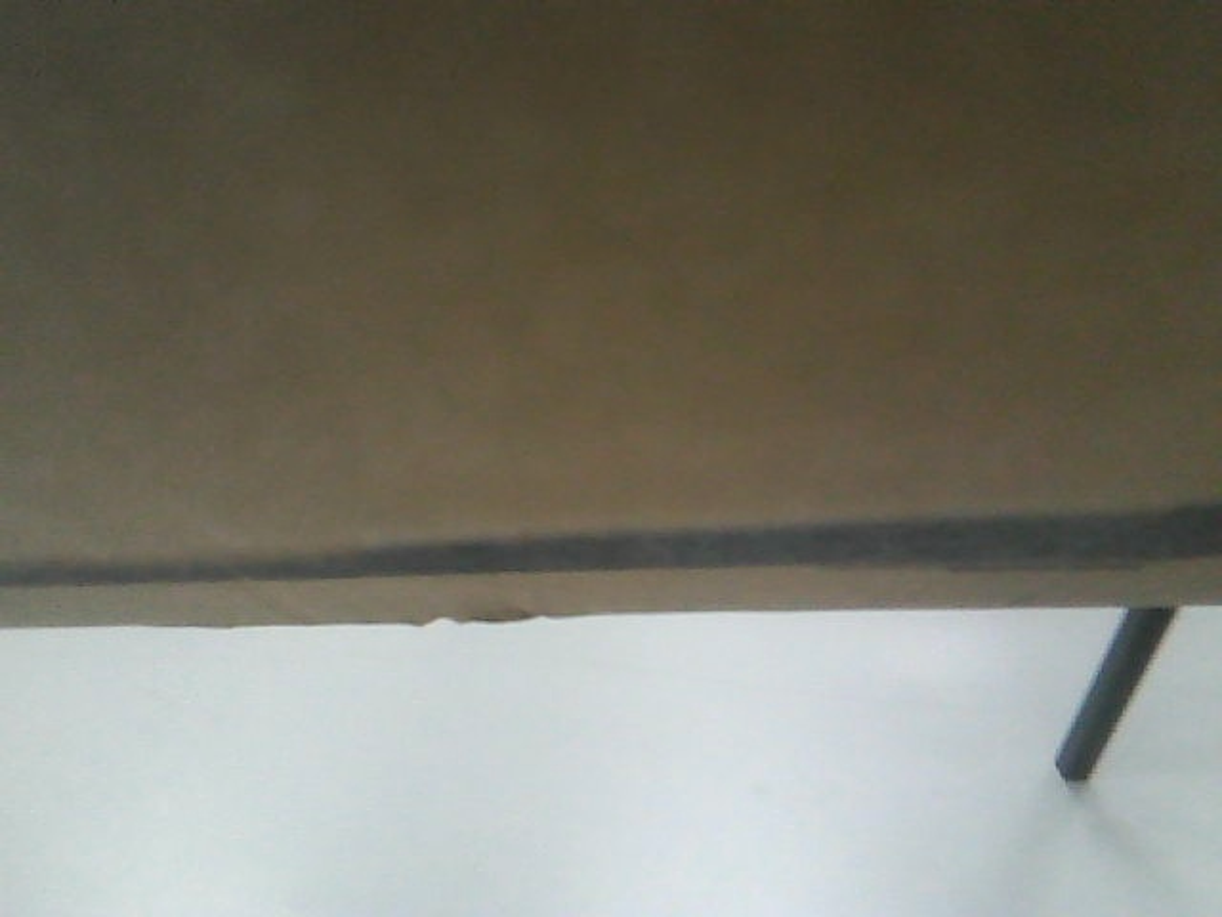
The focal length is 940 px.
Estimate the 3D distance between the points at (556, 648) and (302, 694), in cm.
41.8
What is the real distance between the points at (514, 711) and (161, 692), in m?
0.585
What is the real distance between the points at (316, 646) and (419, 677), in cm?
20.9
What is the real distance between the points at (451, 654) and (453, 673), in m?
0.063
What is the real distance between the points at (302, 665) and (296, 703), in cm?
12.3
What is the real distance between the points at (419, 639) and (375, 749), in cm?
29.7
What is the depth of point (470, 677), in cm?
152.6
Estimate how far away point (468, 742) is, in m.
1.395
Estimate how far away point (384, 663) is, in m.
1.565
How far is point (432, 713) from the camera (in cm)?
145.6
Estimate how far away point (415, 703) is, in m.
1.500
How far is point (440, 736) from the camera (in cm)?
140.7
